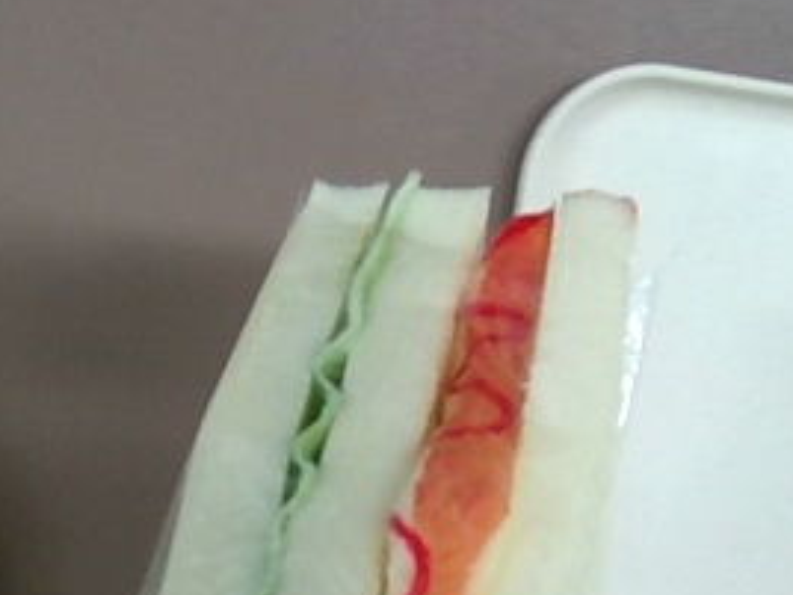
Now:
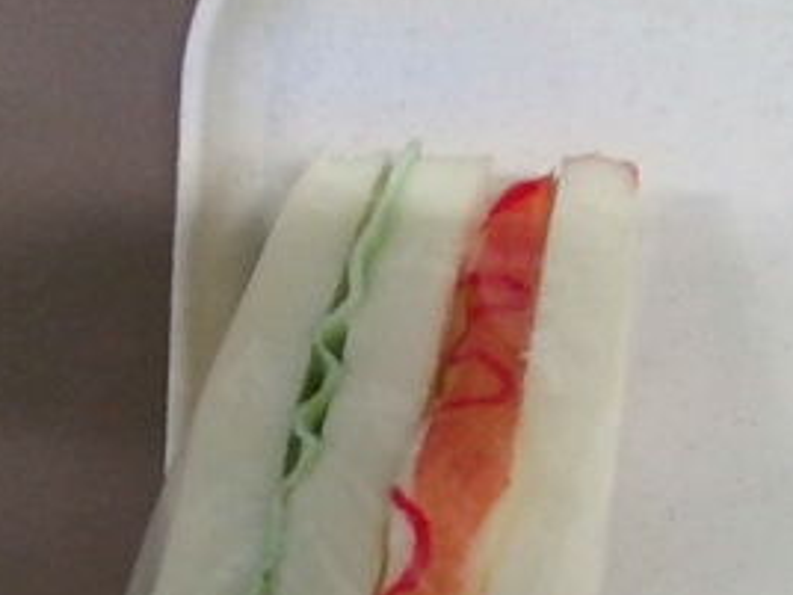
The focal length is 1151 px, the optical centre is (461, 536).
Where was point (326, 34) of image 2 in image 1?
[593, 148]
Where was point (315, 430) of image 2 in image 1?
moved
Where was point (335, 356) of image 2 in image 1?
moved
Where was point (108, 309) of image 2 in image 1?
hidden
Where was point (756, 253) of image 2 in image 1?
out of view
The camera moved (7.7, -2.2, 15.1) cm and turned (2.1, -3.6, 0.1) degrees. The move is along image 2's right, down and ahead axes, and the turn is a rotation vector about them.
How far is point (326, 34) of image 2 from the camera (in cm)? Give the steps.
Match in image 1: (593, 148)
Lens distortion: small
Without the rotation = (593, 148) rotated by (-2.1, 3.6, -0.1) degrees = (664, 191)
Shift in x = 664 − 326 = 338 px
Pixels from centre = 664 − 461 = 203 px
Depth = (focal length × move right − pixels from centre × move ahead) / shift = (1151 × 7.7 − 203 × 15.1) / 338 = (8862.7 − 3065.3) / 338 = 5797.4 / 338 = 17.2 cm
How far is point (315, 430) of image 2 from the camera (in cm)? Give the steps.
Match in image 1: it moved, so can't triangulate
Depth by eye ≈ 14.2 cm
